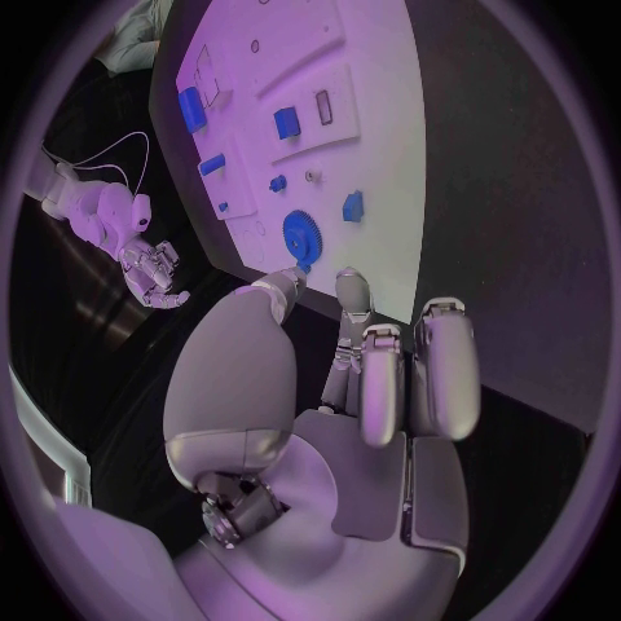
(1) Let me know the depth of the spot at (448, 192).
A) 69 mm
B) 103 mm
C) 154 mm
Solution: B
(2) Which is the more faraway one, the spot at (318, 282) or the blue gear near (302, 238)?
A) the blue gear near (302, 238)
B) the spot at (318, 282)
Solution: B
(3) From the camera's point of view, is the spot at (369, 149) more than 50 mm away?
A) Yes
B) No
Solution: A
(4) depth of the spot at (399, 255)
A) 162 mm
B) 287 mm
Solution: A
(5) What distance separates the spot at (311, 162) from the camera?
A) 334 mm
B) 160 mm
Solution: B
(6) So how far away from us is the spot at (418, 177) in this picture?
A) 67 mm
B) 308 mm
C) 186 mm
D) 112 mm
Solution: D
